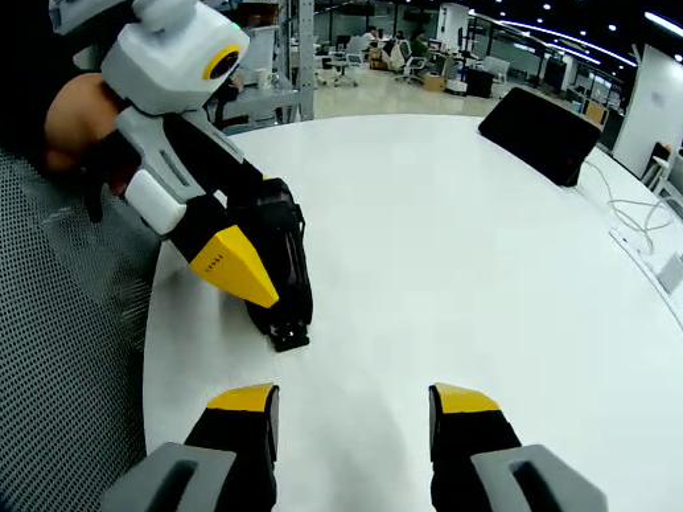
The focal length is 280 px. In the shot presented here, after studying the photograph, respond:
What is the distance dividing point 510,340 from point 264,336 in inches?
7.24

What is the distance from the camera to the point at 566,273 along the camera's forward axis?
227mm

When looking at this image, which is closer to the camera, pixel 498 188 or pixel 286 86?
pixel 498 188

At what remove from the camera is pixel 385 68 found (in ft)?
14.435

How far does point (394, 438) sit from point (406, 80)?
5.360m

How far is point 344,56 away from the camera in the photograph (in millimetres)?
3844

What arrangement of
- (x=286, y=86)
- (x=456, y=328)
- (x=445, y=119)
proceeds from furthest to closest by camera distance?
(x=286, y=86), (x=445, y=119), (x=456, y=328)

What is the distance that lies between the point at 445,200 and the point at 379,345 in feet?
0.659

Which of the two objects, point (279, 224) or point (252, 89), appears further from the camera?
point (252, 89)

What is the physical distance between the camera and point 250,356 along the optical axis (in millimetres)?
177

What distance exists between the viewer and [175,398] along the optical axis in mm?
149

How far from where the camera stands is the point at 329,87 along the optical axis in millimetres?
3718

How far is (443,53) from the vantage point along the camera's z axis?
12.212 feet

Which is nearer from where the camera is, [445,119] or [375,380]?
[375,380]

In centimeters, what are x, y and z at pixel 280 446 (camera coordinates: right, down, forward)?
(-3.6, 11.1, 13.5)

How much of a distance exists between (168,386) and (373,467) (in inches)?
5.70

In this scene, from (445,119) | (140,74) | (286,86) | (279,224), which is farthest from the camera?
(286,86)

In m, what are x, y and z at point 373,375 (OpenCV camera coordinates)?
(0.020, 0.076, 0.169)

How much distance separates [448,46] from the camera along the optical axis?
398.0cm

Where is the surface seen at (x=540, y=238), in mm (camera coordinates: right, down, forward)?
(229, -20, 264)

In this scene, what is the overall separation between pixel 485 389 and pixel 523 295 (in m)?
0.101

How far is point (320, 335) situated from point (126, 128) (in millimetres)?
175

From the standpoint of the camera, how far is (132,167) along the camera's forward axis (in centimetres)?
10.7
